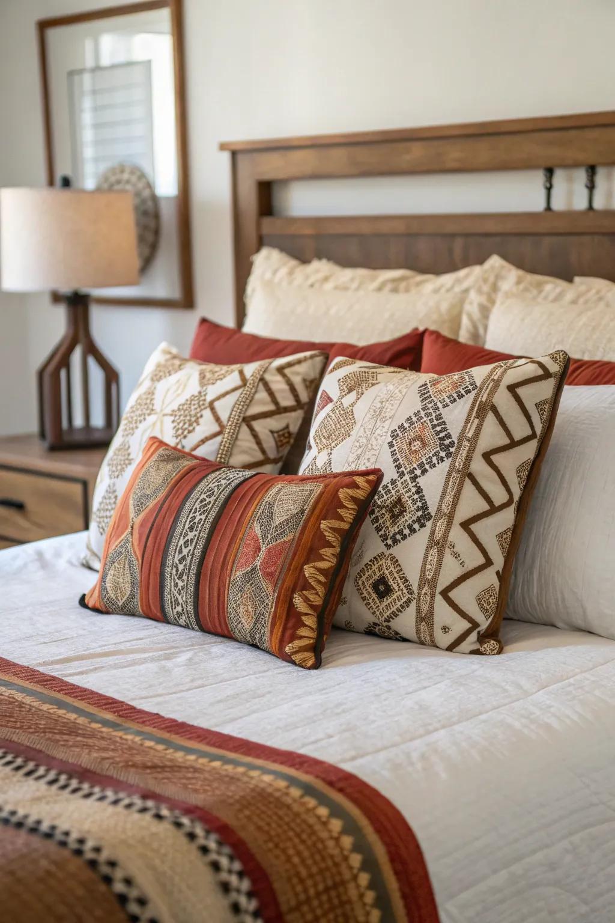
Could you tell me how far apart the geometric embroidered pillow seen at (x=435, y=490) and the cream ruffled pillow seen at (x=349, y=276) really are?
Answer: Roughly 110 centimeters.
How wide is the headboard post seen at (x=246, y=222) from the gripper's point of view?
Answer: Roughly 10 centimeters.
Is the geometric embroidered pillow seen at (x=435, y=490)'s width under 69 centimeters? Answer yes or no.
Answer: Yes.
Find the depth of the red pillow seen at (x=271, y=349).
Answer: Roughly 358 centimeters.
Please tell me the depth of the headboard post seen at (x=246, y=222) as seen from the camera.
Answer: Roughly 435 centimeters.
